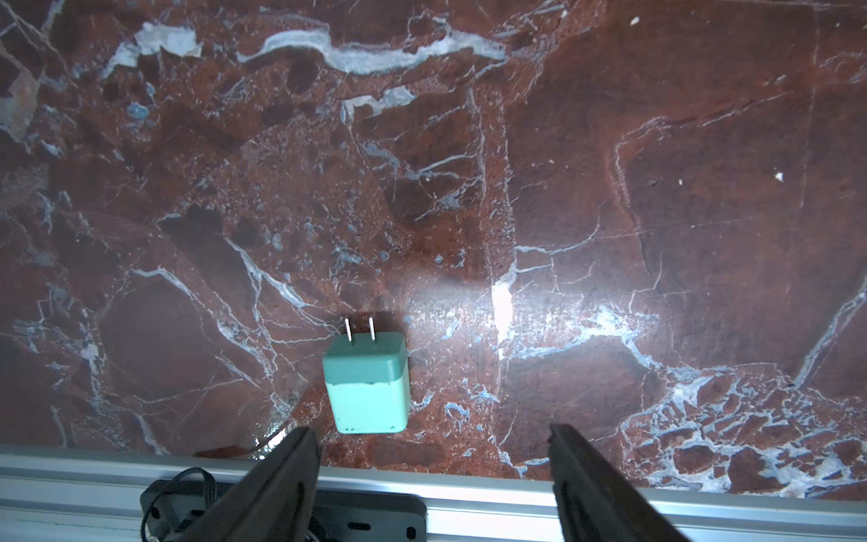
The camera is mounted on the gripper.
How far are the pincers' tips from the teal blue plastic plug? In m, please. ~0.067 m
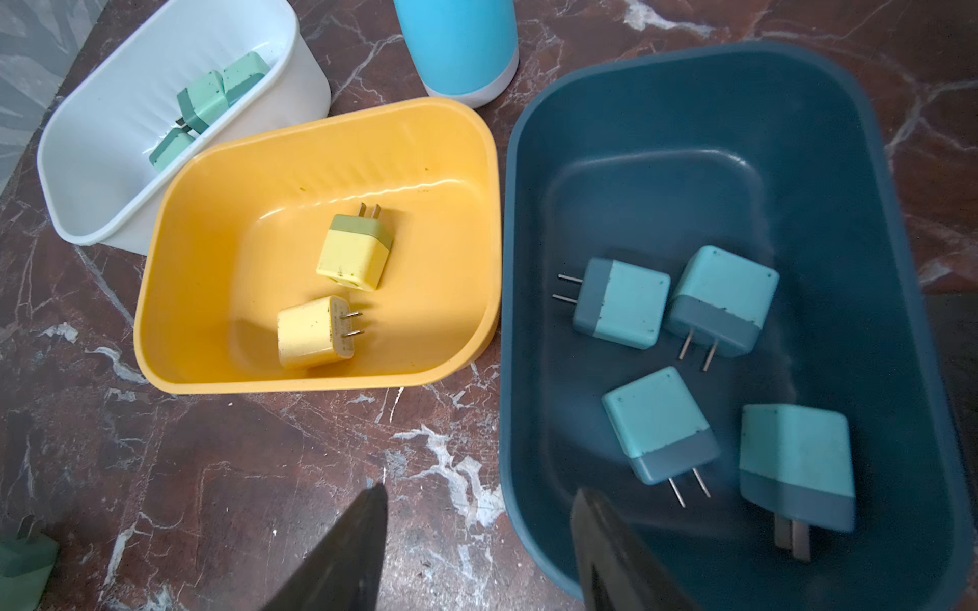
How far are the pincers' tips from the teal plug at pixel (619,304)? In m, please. ~0.138 m
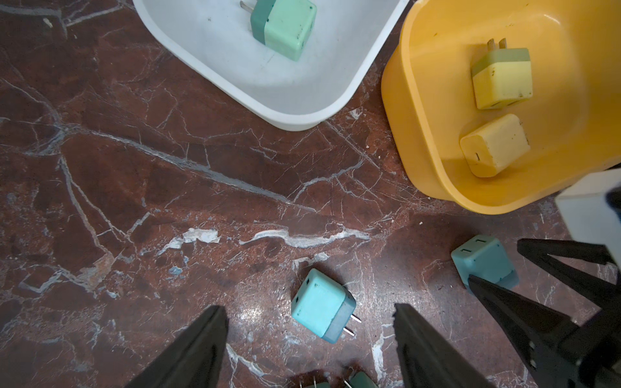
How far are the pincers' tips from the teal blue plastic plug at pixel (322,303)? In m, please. ~0.099 m
